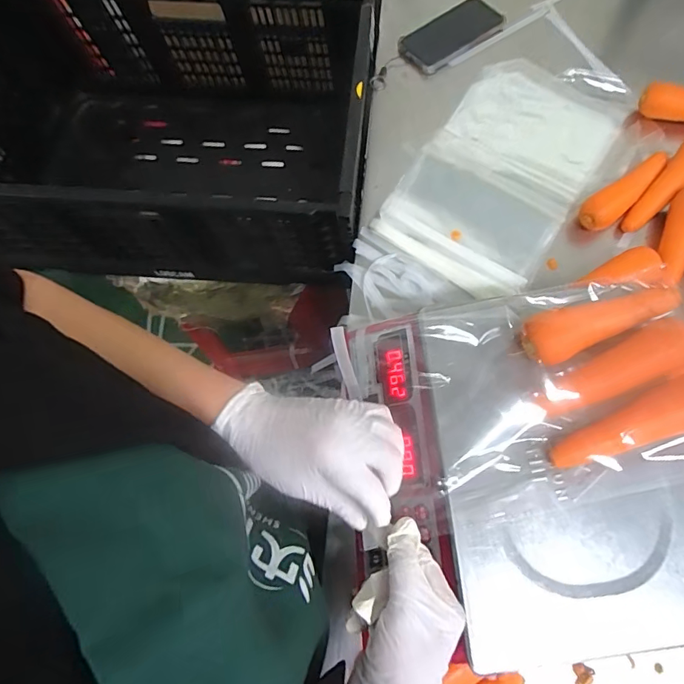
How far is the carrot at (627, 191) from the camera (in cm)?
58.2
